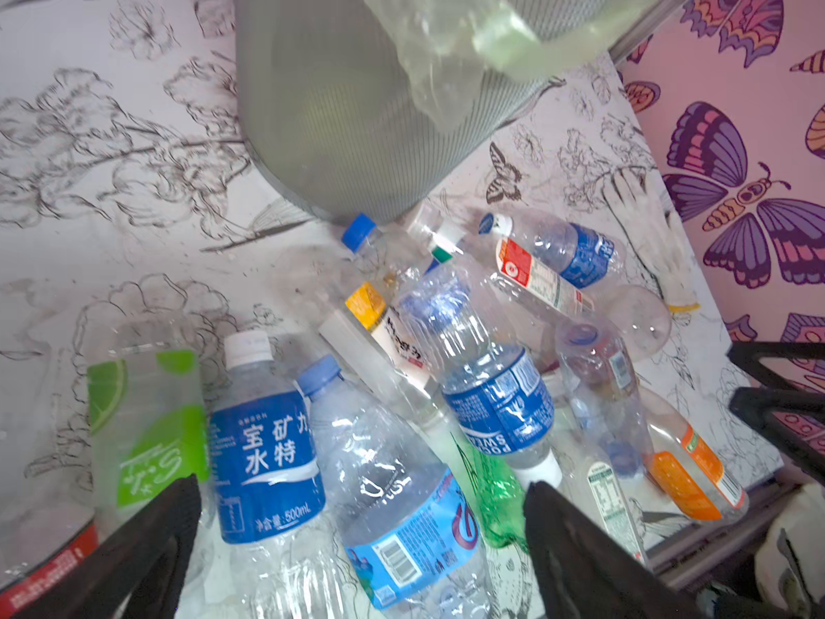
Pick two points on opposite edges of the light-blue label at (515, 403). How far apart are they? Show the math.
Actual size ≈ 6.1 cm
Edges: (463, 430), (546, 388)
Size in pixels = sqrt((546 - 463)^2 + (430 - 388)^2) = 93 px
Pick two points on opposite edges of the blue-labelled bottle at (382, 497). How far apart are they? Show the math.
Actual size ≈ 9.0 cm
Edges: (335, 519), (448, 467)
Size in pixels = sqrt((448 - 335)^2 + (519 - 467)^2) = 124 px
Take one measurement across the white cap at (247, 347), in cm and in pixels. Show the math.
Actual size ≈ 2.9 cm
Edges: (225, 352), (269, 343)
Size in pixels = sqrt((269 - 225)^2 + (352 - 343)^2) = 45 px
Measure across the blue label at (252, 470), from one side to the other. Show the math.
Actual size ≈ 5.9 cm
Edges: (214, 479), (315, 457)
Size in pixels = sqrt((315 - 214)^2 + (479 - 457)^2) = 103 px
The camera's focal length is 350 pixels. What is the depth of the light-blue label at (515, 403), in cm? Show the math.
Distance = focal length * actual size / size in pixels = 350 * 6.1 / 93 = 23.0 cm
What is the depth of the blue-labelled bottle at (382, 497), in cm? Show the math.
Distance = focal length * actual size / size in pixels = 350 * 9.0 / 124 = 25.4 cm
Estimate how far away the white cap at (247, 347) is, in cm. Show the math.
Distance = focal length * actual size / size in pixels = 350 * 2.9 / 45 = 22.6 cm
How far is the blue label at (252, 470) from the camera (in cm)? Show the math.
Distance = focal length * actual size / size in pixels = 350 * 5.9 / 103 = 20.0 cm
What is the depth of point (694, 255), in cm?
59.6
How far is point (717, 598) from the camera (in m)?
0.354
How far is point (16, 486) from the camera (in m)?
0.207
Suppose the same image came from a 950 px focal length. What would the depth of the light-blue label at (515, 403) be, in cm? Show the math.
Distance = focal length * actual size / size in pixels = 950 * 6.1 / 93 = 62.3 cm
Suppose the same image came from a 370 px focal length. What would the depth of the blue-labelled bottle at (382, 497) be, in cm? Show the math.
Distance = focal length * actual size / size in pixels = 370 * 9.0 / 124 = 26.9 cm
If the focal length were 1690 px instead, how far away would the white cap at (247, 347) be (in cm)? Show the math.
Distance = focal length * actual size / size in pixels = 1690 * 2.9 / 45 = 108.9 cm
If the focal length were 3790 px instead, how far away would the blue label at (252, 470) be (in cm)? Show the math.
Distance = focal length * actual size / size in pixels = 3790 * 5.9 / 103 = 217.1 cm
